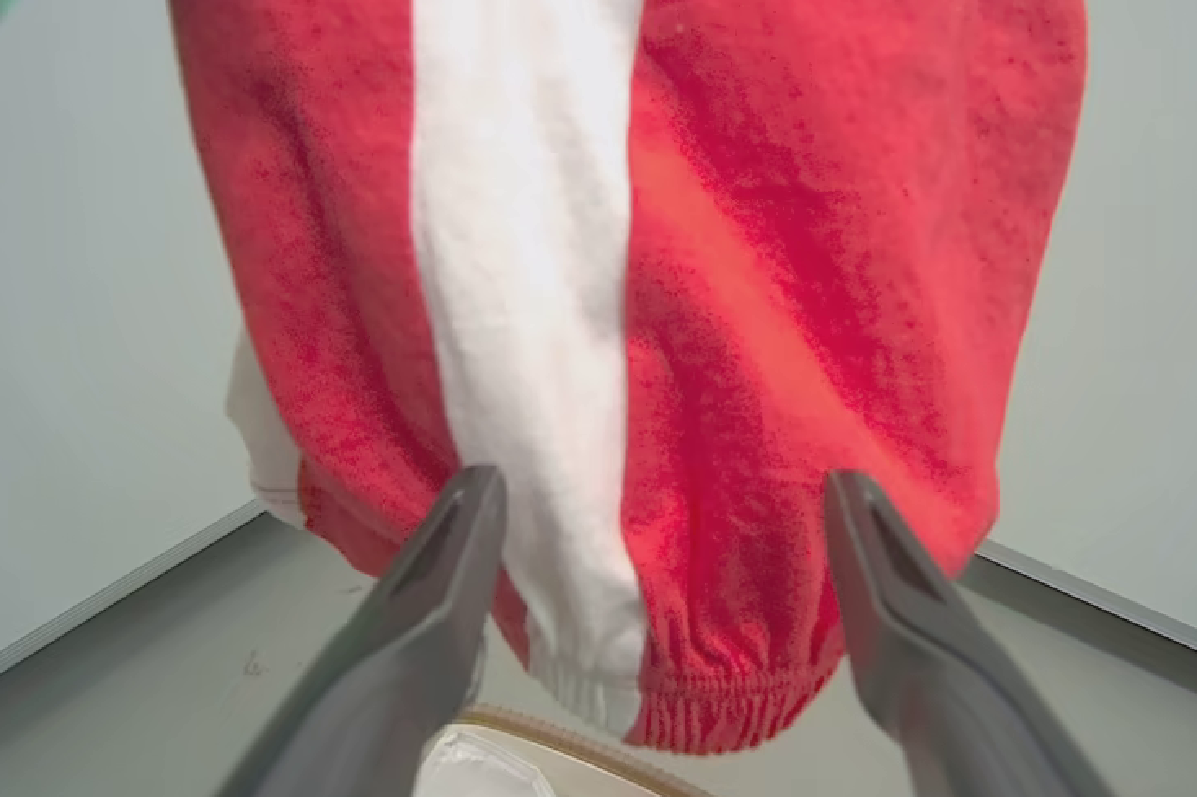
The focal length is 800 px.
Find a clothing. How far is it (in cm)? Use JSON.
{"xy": [638, 90], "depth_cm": 11.9}
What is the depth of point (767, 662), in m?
0.127
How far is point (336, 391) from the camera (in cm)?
12.0
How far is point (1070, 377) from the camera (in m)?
0.602
